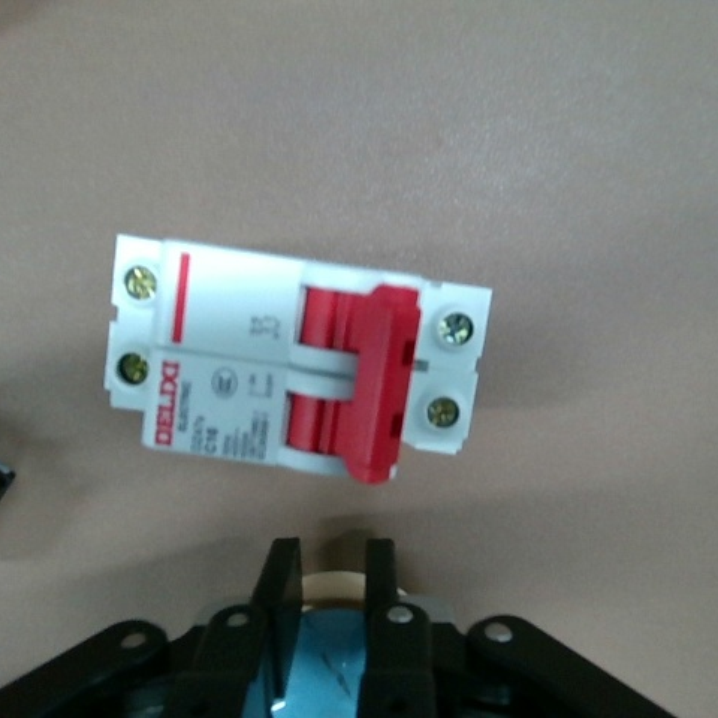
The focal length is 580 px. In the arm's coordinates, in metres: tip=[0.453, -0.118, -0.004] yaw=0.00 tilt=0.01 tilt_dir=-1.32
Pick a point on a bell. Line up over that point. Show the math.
Bell: at (329, 664)
Spot straight below the gripper: (331, 572)
Offset right in the image ≈ 0.000 m
Offset up in the image ≈ -0.010 m
Image right, in the arm's axes = (cos(yaw), sin(yaw)) = (cos(0.00), sin(0.00)) = (1.000, 0.000)
Image up, in the arm's axes = (-sin(yaw), cos(yaw)) = (0.000, 1.000)
Move = offset right · image right + offset up · image up = 0.000 · (1.000, 0.000) + (-0.010) · (0.000, 1.000) = (0.000, -0.010) m
New position = tip + move = (0.453, -0.118) + (0.000, -0.010) = (0.453, -0.128) m
Length of the move = √(0.000² + (-0.010)²) = 0.010 m
Lined up before the move (within 0.02 m)? 0.010 < 0.02, so yes
